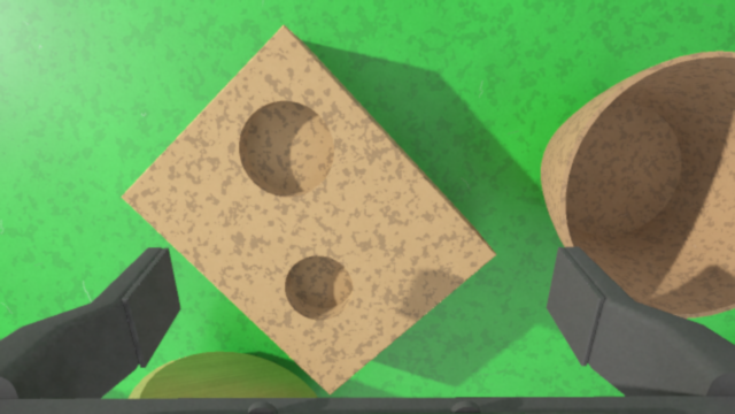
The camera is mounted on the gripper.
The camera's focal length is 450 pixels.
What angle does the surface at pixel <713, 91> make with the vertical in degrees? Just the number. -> 13
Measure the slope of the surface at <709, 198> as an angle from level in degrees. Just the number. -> 75
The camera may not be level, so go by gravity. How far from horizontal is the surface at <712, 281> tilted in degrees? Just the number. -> 79
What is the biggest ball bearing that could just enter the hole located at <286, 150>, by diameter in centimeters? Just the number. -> 3.5
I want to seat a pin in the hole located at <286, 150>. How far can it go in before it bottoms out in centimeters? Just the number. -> 1.0
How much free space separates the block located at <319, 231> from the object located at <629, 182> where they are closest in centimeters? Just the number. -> 2.3
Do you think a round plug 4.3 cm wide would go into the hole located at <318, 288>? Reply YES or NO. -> NO
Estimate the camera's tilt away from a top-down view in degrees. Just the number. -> 12
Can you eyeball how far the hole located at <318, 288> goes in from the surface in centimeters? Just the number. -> 1.1
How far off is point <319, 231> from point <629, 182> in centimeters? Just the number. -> 13.3
